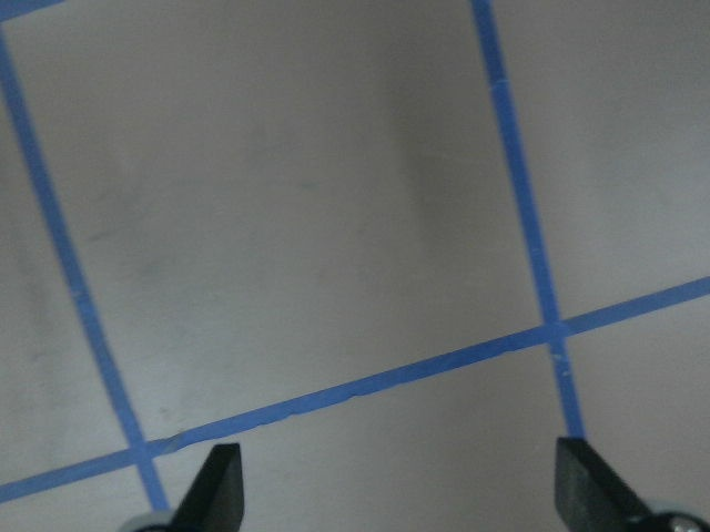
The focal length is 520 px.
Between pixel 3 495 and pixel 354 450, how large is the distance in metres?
0.201

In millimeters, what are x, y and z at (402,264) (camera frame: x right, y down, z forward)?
(24, -1, 278)

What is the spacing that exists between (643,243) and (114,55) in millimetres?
294

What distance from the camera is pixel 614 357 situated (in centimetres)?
29.0

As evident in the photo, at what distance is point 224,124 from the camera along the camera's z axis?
0.265 meters

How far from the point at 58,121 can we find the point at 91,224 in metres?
0.054

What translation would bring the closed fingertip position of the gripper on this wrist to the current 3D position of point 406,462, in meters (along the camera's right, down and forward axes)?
(0.016, 0.055, 0.135)

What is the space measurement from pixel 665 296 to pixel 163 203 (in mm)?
277

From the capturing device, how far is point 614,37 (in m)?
0.265

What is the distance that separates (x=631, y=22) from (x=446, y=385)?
214mm

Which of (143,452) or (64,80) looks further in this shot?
(143,452)

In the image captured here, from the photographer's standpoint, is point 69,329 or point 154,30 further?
point 69,329

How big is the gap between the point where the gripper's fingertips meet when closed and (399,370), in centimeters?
12.7

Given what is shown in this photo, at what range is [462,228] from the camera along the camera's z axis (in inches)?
10.89

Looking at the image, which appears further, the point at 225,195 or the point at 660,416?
the point at 660,416

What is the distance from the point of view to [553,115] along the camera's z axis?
10.61 inches

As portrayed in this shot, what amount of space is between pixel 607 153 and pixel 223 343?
229mm

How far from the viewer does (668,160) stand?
0.901ft

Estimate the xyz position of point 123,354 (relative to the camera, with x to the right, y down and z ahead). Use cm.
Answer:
(-12.7, 4.8, 28.0)

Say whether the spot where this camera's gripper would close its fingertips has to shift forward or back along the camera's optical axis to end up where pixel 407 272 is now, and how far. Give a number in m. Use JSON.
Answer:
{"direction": "forward", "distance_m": 0.119}

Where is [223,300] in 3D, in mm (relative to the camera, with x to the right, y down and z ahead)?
(-72, 19, 278)

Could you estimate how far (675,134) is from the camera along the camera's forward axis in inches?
10.75

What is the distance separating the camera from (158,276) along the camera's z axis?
0.275m

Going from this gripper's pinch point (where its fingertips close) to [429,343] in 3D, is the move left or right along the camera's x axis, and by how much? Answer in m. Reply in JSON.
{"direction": "right", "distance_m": 0.028}

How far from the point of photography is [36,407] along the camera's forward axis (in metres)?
0.283
